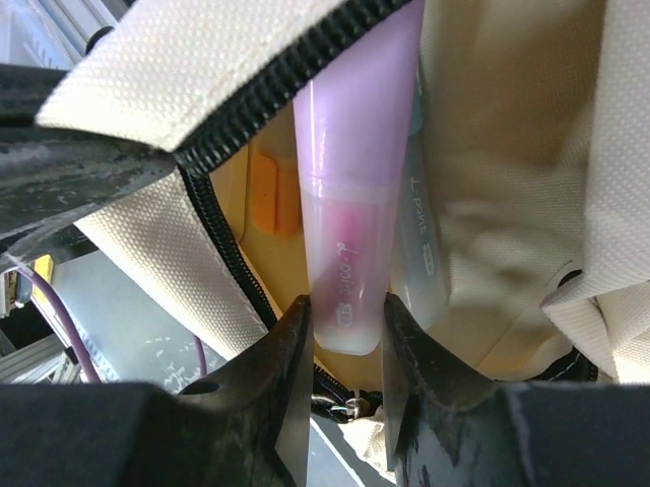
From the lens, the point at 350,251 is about 10.7 cm away.
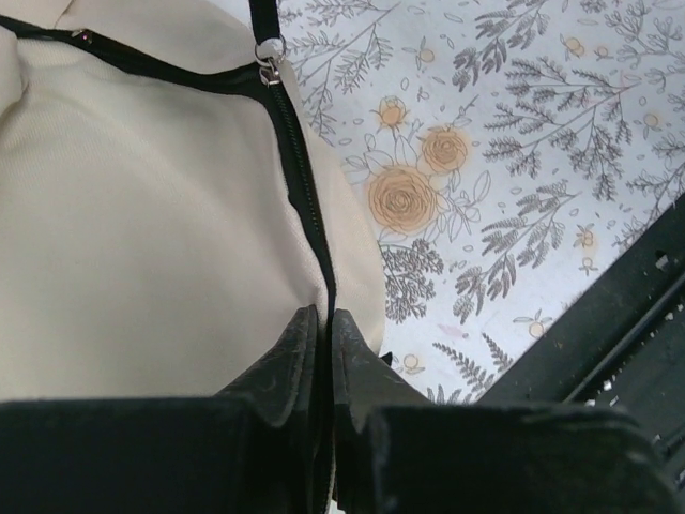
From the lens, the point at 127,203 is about 18.0 cm away.
